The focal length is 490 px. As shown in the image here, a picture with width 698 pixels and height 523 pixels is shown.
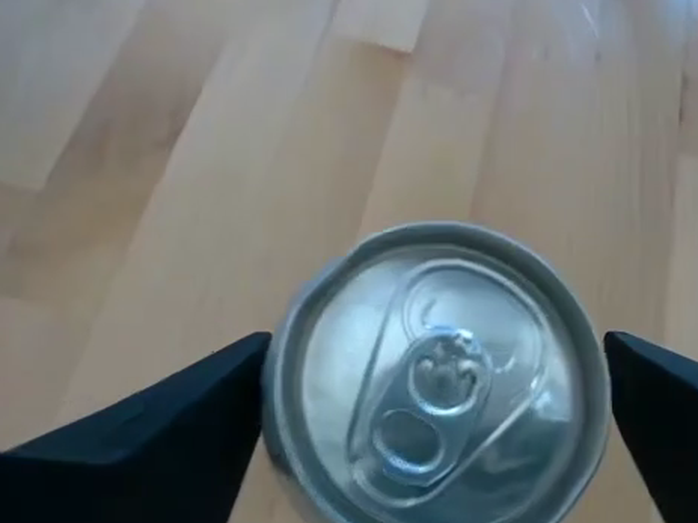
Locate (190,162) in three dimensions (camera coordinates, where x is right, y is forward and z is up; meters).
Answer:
(-0.072, 0.229, 0.045)

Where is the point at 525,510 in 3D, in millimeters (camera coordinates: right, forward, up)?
(31, 81, -43)

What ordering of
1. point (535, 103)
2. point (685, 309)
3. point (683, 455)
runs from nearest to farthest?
1. point (683, 455)
2. point (685, 309)
3. point (535, 103)

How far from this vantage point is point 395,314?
0.279 ft

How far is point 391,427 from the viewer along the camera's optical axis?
0.081 m

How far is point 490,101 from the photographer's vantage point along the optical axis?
23.9cm

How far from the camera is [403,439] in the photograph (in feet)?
0.265

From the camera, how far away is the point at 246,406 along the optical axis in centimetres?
9.3

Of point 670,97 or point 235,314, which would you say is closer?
point 235,314

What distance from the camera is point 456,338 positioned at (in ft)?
0.269

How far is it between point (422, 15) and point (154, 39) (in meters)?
0.138

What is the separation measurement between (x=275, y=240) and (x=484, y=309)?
0.143 meters

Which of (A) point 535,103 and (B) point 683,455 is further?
(A) point 535,103

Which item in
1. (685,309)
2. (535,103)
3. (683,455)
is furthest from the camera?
(535,103)

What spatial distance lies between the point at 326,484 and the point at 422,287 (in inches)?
1.46

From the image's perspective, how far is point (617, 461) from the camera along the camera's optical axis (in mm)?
183

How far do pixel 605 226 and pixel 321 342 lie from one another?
0.593 ft

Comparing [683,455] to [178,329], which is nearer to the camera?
[683,455]

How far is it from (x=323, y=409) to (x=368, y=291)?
0.022m

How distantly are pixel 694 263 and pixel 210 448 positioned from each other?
223 mm

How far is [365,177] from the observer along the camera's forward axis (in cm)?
22.5

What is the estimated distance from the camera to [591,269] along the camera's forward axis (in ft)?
0.686

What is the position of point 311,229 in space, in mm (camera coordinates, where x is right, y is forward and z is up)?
(-16, 217, 14)
